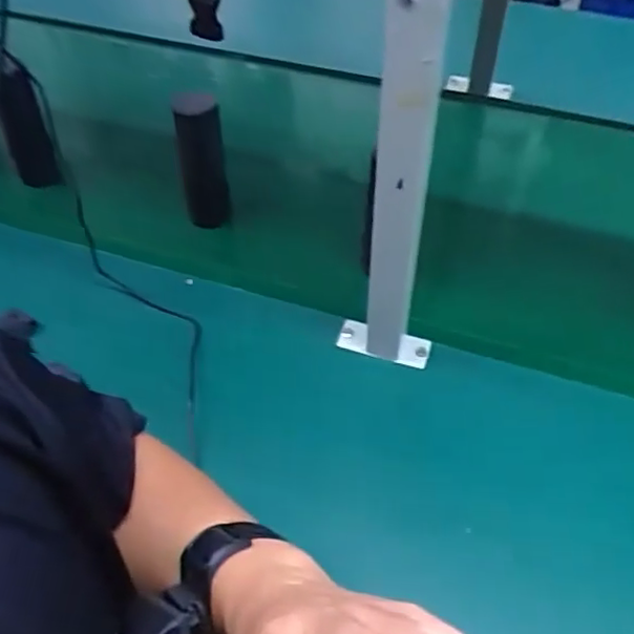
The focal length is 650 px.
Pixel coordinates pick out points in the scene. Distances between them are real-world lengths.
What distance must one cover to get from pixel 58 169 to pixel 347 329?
49.3cm

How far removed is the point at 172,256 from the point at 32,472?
56.8cm

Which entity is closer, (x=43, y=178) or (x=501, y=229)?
(x=501, y=229)

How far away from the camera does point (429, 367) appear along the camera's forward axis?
2.317 ft

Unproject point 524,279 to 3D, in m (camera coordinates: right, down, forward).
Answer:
(0.267, -0.048, 0.840)

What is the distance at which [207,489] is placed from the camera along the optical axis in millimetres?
431

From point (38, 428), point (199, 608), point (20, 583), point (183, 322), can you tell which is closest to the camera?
point (20, 583)

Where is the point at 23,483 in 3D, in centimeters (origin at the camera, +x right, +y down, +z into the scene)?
(-13.0, 7.3, 28.7)

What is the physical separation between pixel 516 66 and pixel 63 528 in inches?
53.53

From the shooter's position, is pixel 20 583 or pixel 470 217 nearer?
pixel 20 583

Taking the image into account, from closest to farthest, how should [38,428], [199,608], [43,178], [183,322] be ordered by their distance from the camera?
[38,428] → [199,608] → [183,322] → [43,178]

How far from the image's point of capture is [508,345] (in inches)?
33.33

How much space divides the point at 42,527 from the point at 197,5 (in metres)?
0.407

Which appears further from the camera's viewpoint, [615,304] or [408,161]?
[615,304]

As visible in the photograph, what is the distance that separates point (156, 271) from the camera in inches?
31.81

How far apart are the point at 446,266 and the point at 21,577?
0.680 m

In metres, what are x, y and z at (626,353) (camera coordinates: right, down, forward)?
(0.387, 0.045, 0.816)

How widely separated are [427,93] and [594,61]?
105.9 centimetres

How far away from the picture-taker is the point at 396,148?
21.19 inches

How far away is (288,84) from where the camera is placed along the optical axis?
1.249 meters

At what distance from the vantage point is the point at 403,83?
46.9cm

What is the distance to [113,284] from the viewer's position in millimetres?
779

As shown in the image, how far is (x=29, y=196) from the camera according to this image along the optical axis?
0.917 meters
